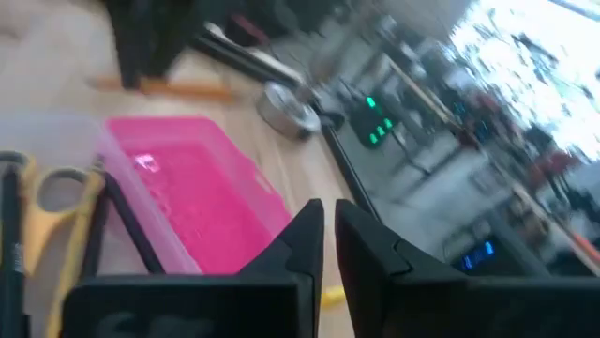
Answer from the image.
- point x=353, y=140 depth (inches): 150.2
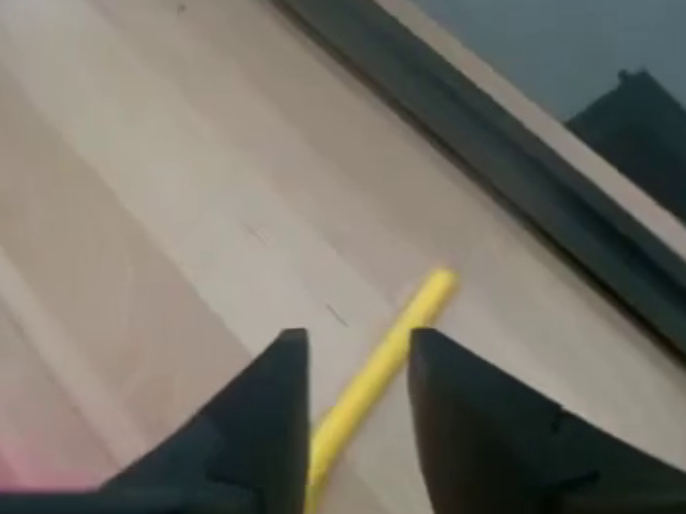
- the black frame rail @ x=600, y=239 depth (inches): 8.1
